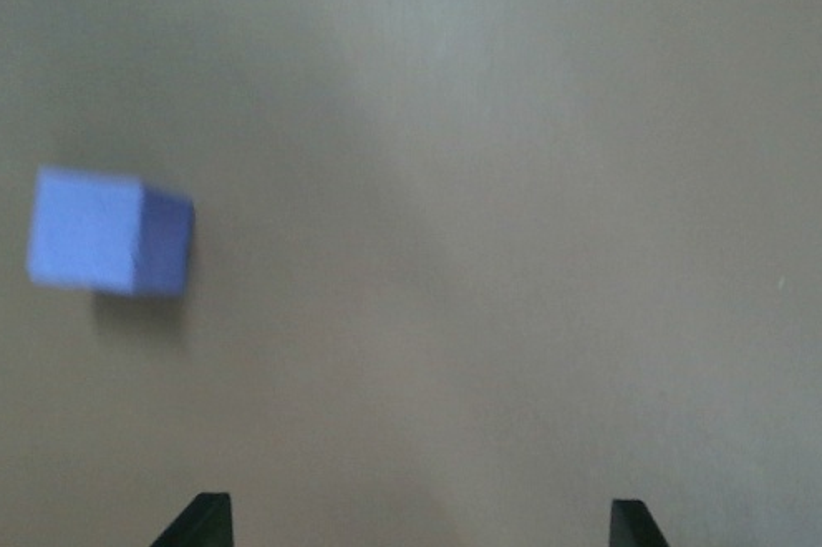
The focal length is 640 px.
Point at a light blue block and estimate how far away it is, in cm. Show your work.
Pixel: (110, 232)
Opposite edges: (104, 290), (117, 177)
Span in pixels = sqrt((117 - 104)**2 + (290 - 177)**2) = 114 px
Actual span ~ 6.1 cm
Depth = focal length * actual span / span in pixels = 640 * 6.1 / 114 = 34.2 cm
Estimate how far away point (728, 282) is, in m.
0.38
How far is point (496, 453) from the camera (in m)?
0.38
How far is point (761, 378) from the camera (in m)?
0.37
